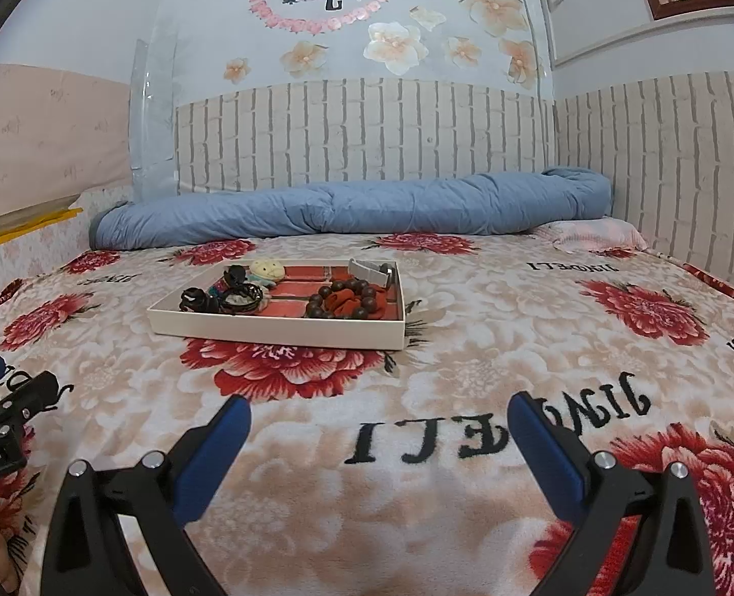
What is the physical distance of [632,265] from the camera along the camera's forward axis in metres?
0.63

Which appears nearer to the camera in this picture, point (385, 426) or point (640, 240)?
point (385, 426)

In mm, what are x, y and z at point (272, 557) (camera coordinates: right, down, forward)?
(-50, 133, 114)

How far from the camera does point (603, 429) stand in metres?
0.18

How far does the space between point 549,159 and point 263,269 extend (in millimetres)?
1446

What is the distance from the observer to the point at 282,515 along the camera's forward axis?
0.470ft

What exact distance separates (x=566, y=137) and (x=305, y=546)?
163.2cm

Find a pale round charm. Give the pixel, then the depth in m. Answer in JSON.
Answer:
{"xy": [268, 270], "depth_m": 0.494}

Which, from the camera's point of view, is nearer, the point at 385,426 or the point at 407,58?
the point at 385,426

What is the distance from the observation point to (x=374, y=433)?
0.709 feet

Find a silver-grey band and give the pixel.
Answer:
[374,273]

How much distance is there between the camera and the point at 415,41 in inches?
40.94

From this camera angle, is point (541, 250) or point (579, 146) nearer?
point (541, 250)

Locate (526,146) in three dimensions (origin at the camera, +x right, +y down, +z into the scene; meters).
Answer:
(0.747, -0.725, 1.219)

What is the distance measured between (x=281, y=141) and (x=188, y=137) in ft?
1.57

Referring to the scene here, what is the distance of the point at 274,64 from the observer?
106.4 cm

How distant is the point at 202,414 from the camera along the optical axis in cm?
22.8

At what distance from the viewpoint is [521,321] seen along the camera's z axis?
0.37 metres

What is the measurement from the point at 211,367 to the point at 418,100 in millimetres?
1323
